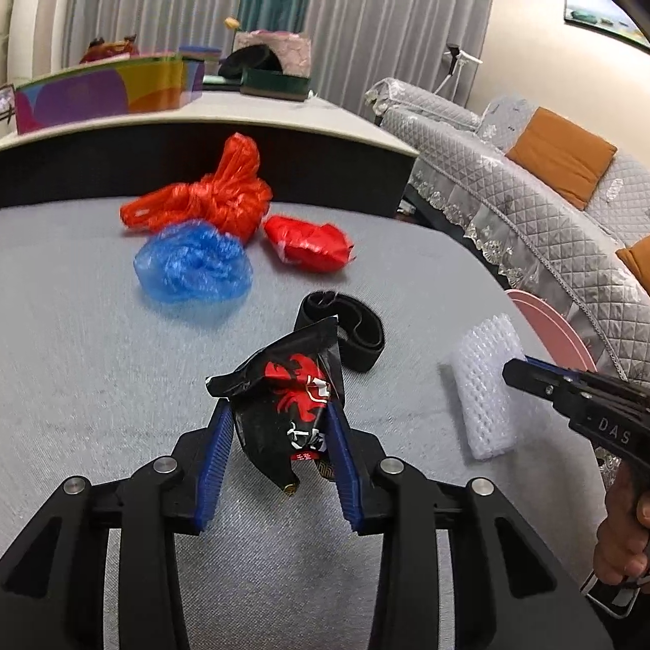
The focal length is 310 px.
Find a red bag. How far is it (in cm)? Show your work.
Pixel: (312, 247)
Edge pixels: (268, 238), (350, 252)
Size in pixels = √((350 - 268)² + (252 - 238)²) = 83 px
Actual size ≈ 7.1 cm
Depth = focal length · actual size / size in pixels = 310 · 7.1 / 83 = 26.5 cm
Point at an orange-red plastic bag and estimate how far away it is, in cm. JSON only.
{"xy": [230, 197], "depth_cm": 24.8}
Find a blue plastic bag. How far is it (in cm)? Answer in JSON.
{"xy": [188, 260], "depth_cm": 21.8}
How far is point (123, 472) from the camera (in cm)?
13.2
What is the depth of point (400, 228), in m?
0.358
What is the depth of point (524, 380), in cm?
14.7
